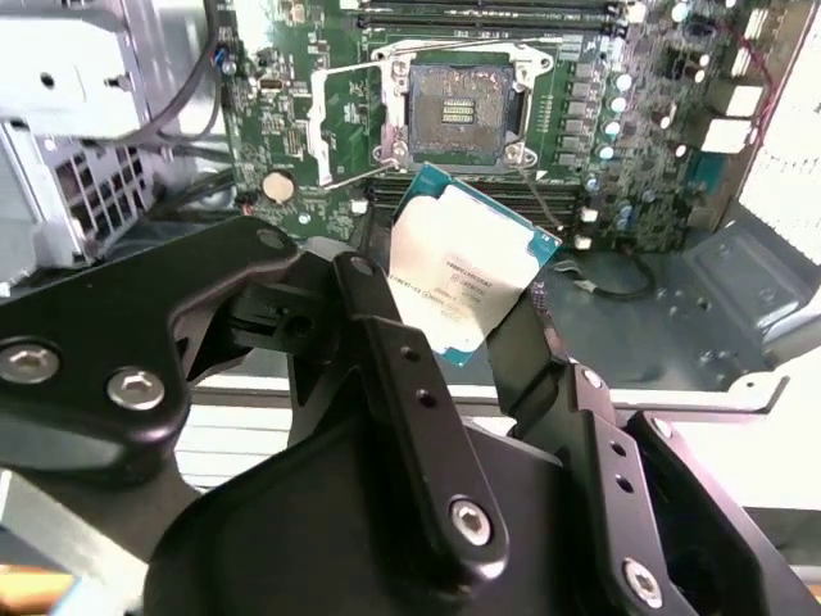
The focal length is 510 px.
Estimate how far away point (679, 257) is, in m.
0.308
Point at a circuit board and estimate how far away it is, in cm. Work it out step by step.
Location: (562, 105)
Edges: (227, 125), (692, 125)
Size in pixels = 692 - 227 = 465 px
Actual size ≈ 28.2 cm
Depth = focal length · actual size / size in pixels = 510 · 28.2 / 465 = 30.9 cm
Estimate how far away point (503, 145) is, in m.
0.312
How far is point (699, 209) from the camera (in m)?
0.309
